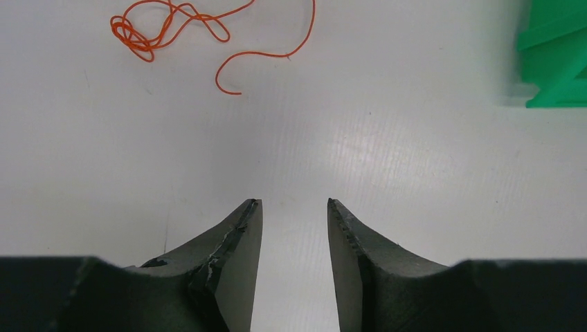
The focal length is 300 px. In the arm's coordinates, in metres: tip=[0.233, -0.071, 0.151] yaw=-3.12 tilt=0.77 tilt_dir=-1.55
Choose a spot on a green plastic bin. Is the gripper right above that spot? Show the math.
Green plastic bin: at (553, 41)
Where the gripper would land: (295, 174)
Offset right in the image: about 0.195 m
Offset up in the image: about 0.108 m
Image right, in the arm's axes = (cos(yaw), sin(yaw)) = (cos(-3.12), sin(-3.12)) = (-1.000, -0.022)
Image up, in the arm's axes = (-sin(yaw), cos(yaw)) = (0.022, -1.000)
Move = offset right * image right + offset up * image up = 0.195 * (-1.000, -0.022) + 0.108 * (0.022, -1.000) = (-0.193, -0.112) m
Goal = tip + move = (0.233, -0.071) + (-0.193, -0.112) = (0.040, -0.183) m
Length of the move = sqrt((-0.193)^2 + (-0.112)^2) = 0.223 m
Lined up (within 0.02 m)? 0.223 >= 0.02, so no
